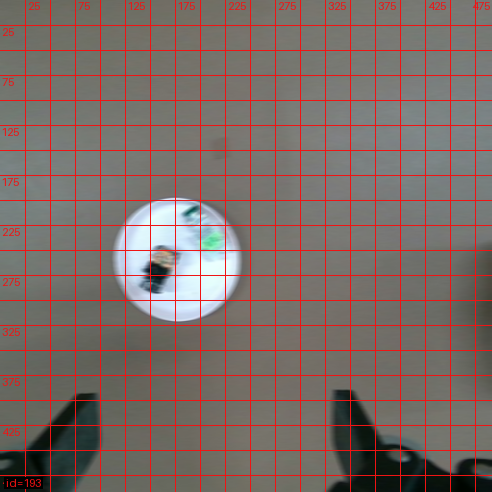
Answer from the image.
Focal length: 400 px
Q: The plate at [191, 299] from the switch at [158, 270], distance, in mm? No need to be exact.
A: Just about 71 millimeters.
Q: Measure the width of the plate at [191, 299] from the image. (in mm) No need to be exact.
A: About 186 millimeters across.
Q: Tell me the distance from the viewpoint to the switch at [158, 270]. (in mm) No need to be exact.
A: About 578 millimeters.
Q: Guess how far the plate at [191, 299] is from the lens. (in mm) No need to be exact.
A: Roughly 610 millimeters from the viewpoint.
